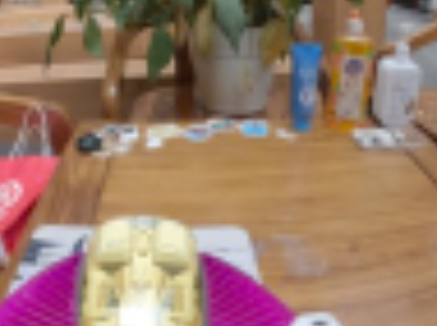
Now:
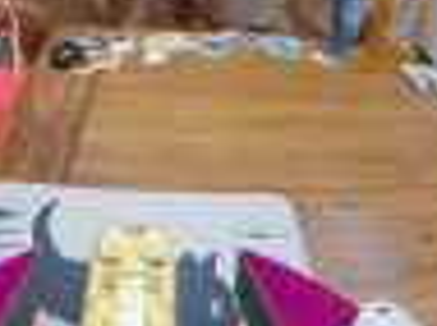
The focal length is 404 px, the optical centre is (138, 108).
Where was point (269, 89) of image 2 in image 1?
[239, 160]
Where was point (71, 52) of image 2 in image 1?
[91, 142]
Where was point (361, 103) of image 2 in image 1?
[311, 163]
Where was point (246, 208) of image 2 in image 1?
[214, 236]
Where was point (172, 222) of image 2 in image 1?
[165, 245]
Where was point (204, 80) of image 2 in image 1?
[191, 157]
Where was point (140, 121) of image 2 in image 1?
[143, 187]
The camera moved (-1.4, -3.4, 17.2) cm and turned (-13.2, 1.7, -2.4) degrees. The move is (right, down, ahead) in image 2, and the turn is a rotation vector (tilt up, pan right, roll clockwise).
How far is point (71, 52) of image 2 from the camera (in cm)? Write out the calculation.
Same point in image 1: (91, 142)
Lens distortion: small
Without the rotation = (91, 142) rotated by (13.2, -1.7, 2.4) degrees = (79, 46)
Shift in x = 79 − 71 = 8 px, too small to triangulate
Estimated depth ≈ 49.0 cm
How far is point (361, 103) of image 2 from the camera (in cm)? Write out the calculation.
Same point in image 1: (311, 163)
Lens distortion: too large to triangulate
Estimated depth ≈ 43.1 cm
